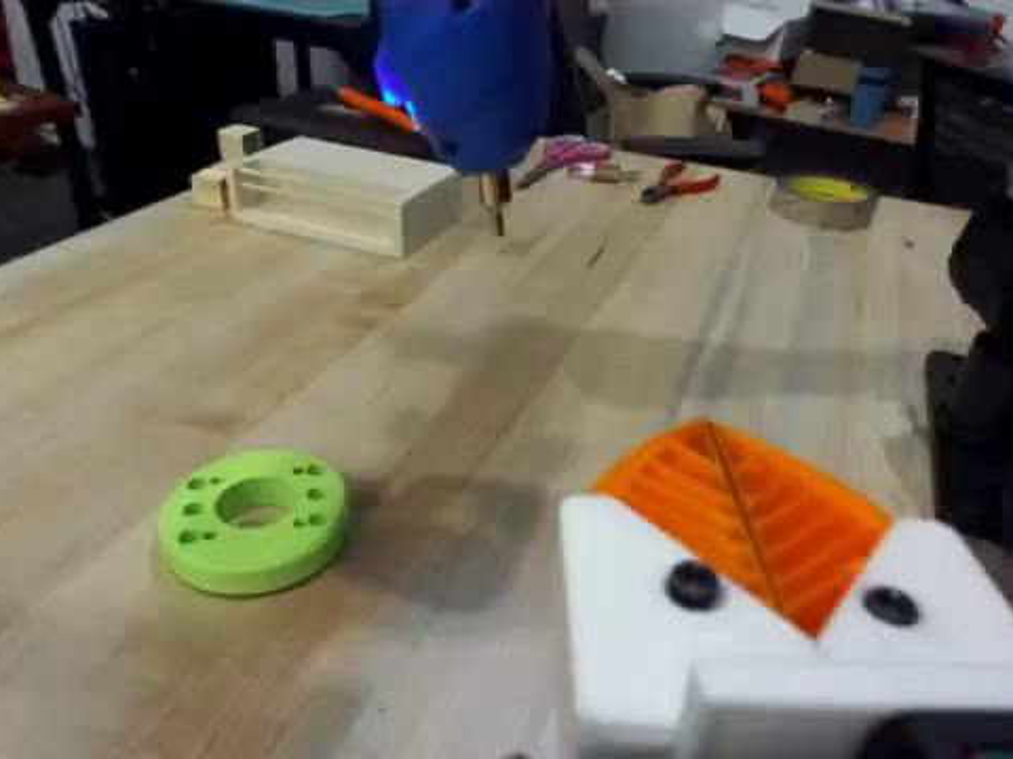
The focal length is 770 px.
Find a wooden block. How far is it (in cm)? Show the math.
Location: (351, 195)
Edge pixels: (226, 172), (456, 219)
Span in pixels = √((456 − 226)² + (219 − 172)²) = 235 px
True span ≈ 21.4 cm
Distance from the camera = focal length × true span / span in pixels = 770 × 21.4 / 235 = 70.1 cm
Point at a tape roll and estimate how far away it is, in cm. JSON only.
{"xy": [826, 199], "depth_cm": 79.3}
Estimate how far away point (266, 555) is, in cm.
34.7
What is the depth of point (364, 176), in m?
0.696
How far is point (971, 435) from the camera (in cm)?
46.2
